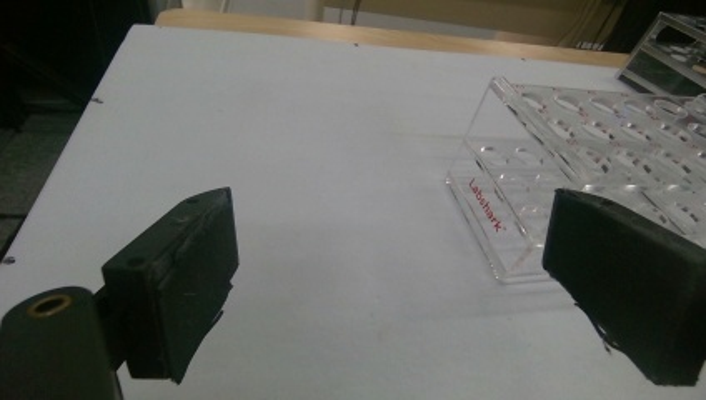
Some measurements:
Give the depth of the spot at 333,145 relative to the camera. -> 24.3 centimeters
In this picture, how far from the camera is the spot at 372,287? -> 17.3 centimeters
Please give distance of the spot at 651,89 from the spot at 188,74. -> 46.3 centimeters
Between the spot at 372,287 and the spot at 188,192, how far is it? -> 11.0 centimeters
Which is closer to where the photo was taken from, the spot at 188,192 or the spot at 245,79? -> the spot at 188,192
